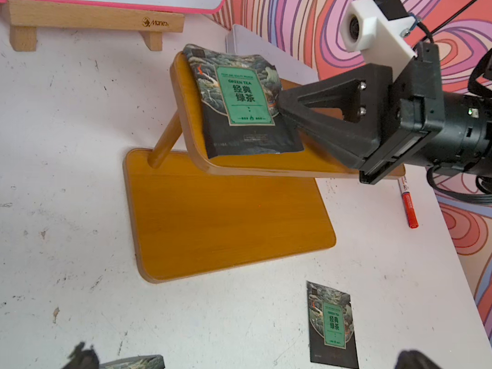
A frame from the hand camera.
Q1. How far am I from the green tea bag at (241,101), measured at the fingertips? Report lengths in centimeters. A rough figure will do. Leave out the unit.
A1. 18

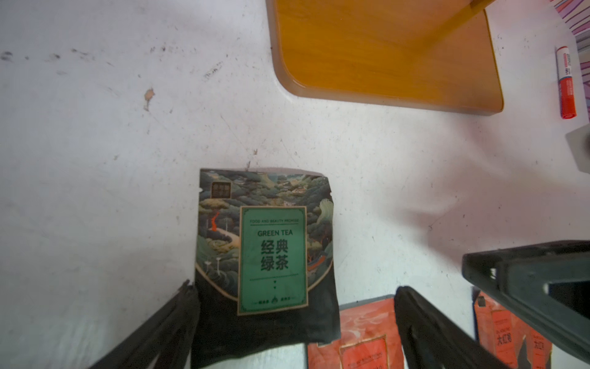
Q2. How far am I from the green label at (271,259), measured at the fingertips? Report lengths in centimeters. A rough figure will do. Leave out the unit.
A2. 2

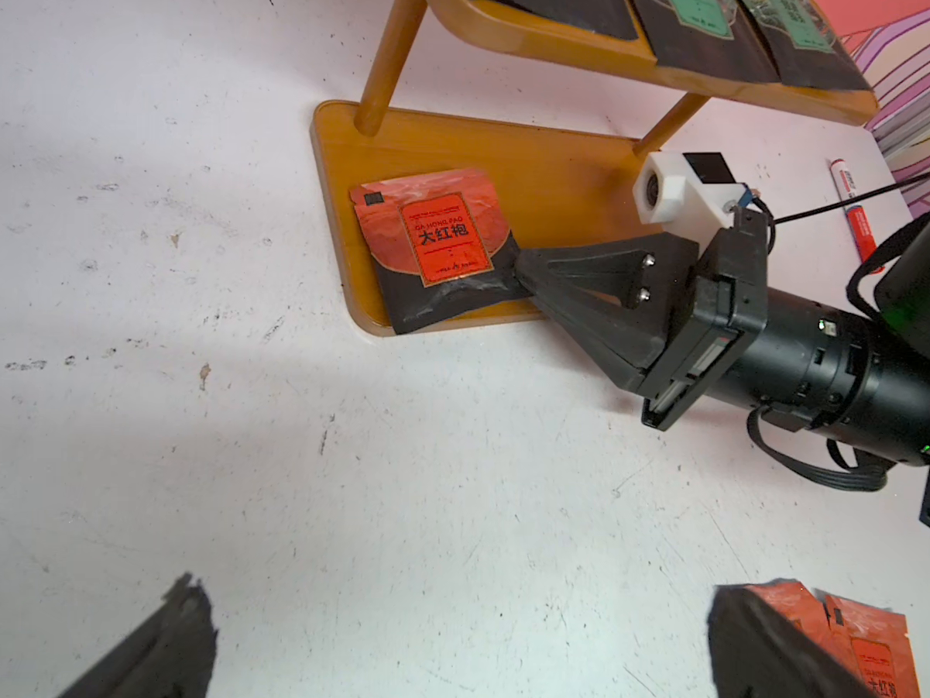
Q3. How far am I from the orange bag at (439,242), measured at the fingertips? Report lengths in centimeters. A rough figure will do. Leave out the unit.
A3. 20

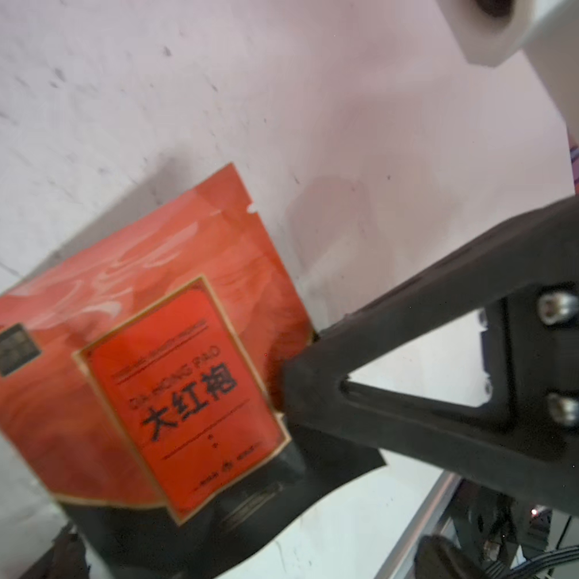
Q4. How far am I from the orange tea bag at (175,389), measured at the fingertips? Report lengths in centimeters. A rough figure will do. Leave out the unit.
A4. 4

